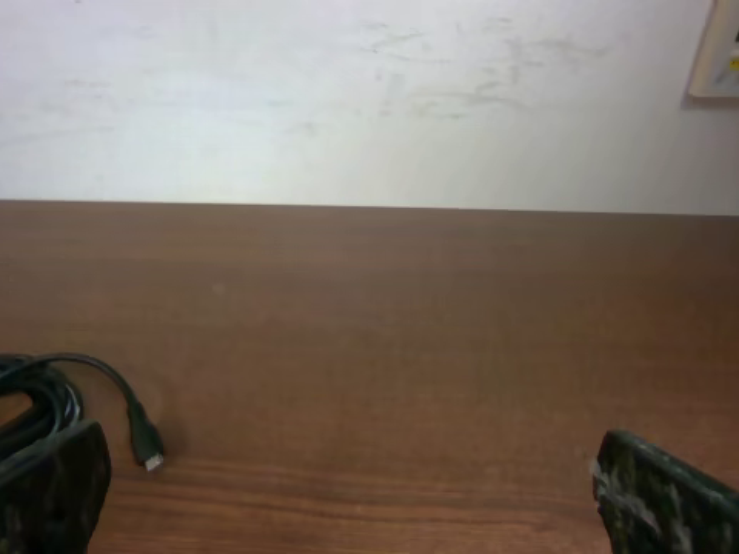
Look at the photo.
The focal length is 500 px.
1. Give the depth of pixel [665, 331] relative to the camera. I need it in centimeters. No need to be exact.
42 cm
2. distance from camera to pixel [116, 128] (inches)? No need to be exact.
23 in
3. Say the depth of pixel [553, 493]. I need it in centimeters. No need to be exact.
28 cm
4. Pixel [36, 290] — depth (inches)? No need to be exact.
18 in
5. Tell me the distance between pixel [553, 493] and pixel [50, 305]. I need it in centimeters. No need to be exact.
43 cm
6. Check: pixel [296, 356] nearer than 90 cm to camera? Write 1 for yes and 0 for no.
1
